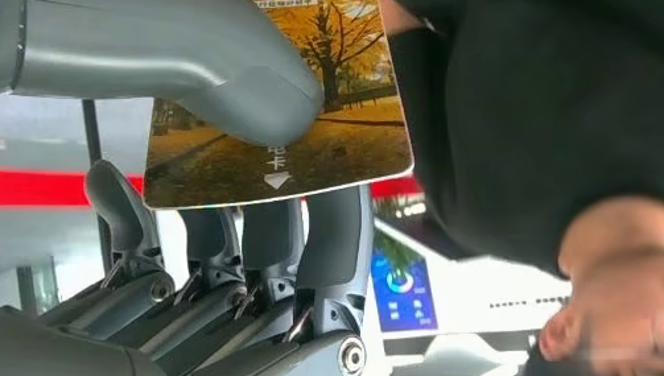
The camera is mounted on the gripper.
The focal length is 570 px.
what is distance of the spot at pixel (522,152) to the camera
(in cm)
Maybe 63.3 centimetres.
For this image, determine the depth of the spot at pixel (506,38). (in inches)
Maybe 24.9 inches.
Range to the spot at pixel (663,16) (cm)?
About 58.1 centimetres from the camera.
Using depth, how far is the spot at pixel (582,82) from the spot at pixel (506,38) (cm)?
9.2 centimetres or so.
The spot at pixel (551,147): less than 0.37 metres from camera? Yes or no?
No
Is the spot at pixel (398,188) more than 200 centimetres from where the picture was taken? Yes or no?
No
